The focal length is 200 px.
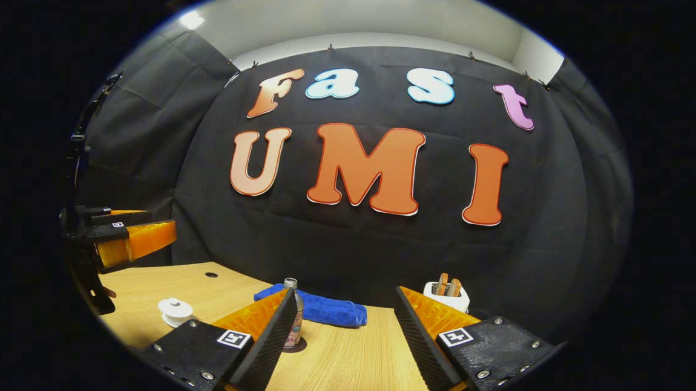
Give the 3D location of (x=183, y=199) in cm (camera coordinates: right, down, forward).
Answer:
(-26.4, 0.3, 23.0)

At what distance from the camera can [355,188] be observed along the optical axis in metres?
0.183

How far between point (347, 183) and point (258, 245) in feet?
0.426

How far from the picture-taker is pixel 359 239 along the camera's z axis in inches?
7.01

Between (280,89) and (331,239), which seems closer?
(331,239)

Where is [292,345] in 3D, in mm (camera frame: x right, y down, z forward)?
(-36, 113, 88)

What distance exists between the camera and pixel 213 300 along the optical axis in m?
0.118

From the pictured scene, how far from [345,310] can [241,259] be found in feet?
0.486

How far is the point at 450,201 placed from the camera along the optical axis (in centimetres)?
16.4

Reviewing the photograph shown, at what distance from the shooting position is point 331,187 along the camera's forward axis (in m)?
0.189

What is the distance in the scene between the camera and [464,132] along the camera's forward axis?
0.173 m

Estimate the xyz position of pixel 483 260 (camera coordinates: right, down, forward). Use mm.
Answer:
(135, 70, 148)

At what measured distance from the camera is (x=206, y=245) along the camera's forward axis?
217 mm

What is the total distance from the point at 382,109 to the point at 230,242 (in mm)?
262

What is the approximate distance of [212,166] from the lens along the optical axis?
0.771 ft

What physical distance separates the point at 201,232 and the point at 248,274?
0.341ft

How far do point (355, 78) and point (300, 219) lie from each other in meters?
0.227

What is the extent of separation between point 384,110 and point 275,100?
0.545 feet

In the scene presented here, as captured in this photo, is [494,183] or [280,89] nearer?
[494,183]

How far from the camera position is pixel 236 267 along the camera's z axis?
0.674ft
